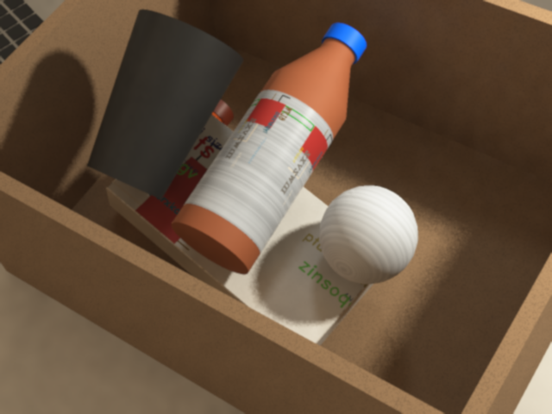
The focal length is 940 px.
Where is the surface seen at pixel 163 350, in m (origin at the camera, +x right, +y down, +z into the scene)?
(-0.081, 0.103, 0.673)

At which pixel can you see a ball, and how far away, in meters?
(368,235), 0.603 meters

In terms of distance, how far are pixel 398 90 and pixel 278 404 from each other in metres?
0.299

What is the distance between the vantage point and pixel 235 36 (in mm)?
857

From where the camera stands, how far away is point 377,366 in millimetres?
684

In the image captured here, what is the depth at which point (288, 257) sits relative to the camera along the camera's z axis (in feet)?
2.171

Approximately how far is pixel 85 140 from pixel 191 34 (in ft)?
0.621

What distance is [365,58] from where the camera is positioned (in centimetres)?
77.1

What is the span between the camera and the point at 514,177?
0.763 metres

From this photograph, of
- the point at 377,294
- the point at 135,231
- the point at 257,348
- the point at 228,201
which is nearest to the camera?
the point at 257,348

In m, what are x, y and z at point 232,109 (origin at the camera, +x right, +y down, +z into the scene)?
(-0.039, -0.086, 0.831)

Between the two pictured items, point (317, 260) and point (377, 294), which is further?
point (377, 294)

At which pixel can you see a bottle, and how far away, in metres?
(271, 154), 0.619 metres

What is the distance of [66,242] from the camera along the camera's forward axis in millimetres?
602

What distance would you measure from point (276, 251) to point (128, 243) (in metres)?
0.133

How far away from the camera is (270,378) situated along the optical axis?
576mm

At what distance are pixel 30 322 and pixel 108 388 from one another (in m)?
0.090

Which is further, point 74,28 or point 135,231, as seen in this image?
point 135,231

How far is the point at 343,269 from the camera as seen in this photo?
619 mm
